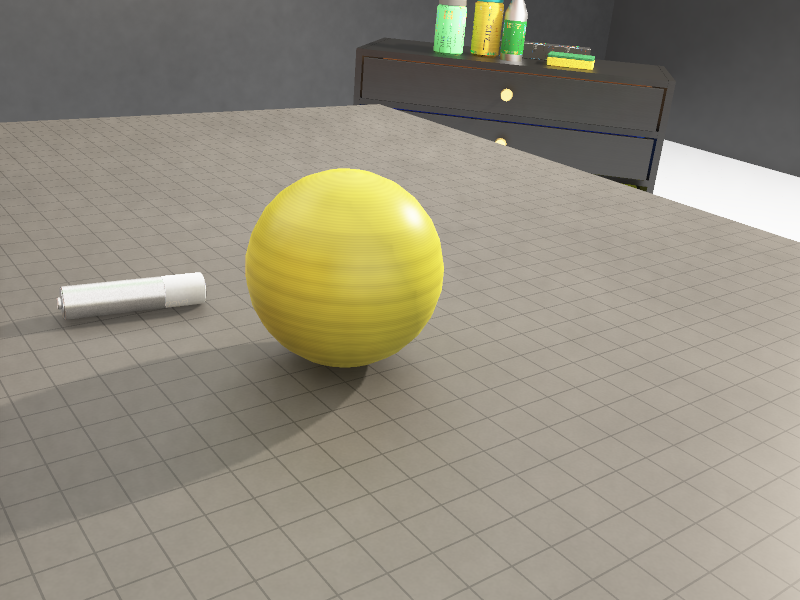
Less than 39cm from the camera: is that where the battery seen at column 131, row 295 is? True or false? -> True.
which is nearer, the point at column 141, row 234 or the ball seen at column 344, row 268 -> The ball seen at column 344, row 268.
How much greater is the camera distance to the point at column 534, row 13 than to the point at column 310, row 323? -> ~387cm.
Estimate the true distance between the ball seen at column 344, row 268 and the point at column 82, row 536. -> ~9cm.
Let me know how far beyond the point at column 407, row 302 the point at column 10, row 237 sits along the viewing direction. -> ~10cm.
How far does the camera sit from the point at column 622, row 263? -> ~35cm.
